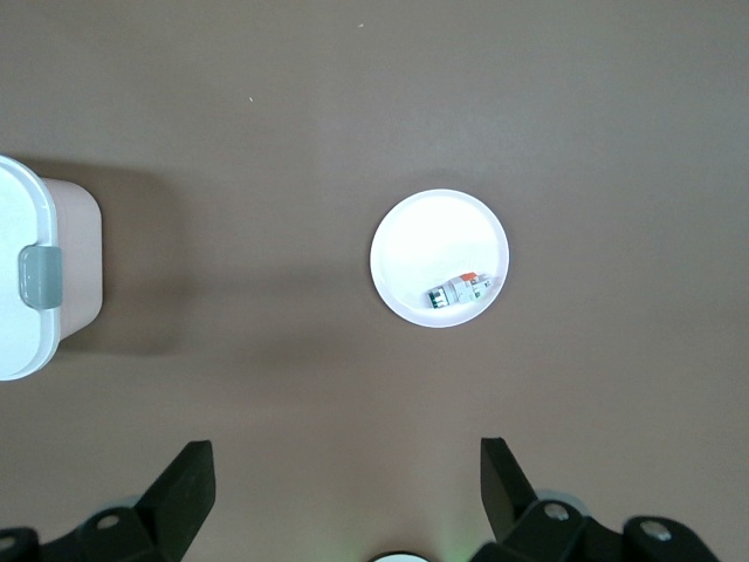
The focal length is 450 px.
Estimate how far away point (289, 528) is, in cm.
68.5
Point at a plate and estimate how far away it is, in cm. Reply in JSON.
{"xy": [440, 234], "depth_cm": 60.9}
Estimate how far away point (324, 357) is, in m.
0.639
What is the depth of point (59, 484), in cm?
66.5
